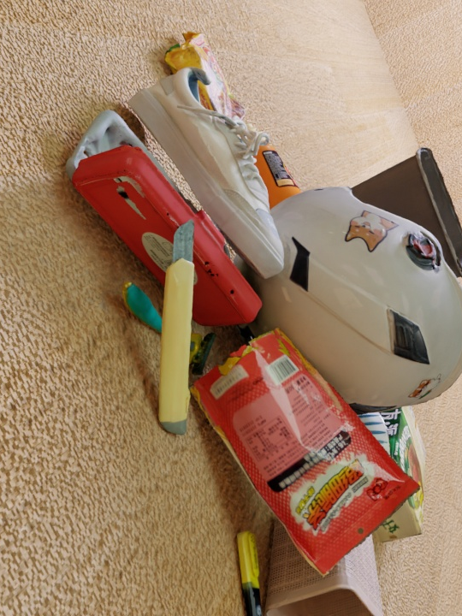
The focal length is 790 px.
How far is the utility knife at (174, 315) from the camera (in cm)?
64.4
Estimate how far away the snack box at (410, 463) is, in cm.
107.8
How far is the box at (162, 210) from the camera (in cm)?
69.6
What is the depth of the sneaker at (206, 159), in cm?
75.8
